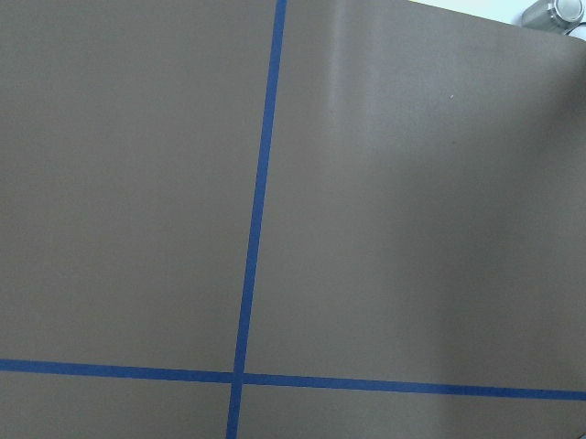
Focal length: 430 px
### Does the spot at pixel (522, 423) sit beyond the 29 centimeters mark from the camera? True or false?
true

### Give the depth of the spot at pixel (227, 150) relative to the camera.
40.6 centimeters

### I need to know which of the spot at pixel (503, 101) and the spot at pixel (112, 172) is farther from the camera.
the spot at pixel (503, 101)

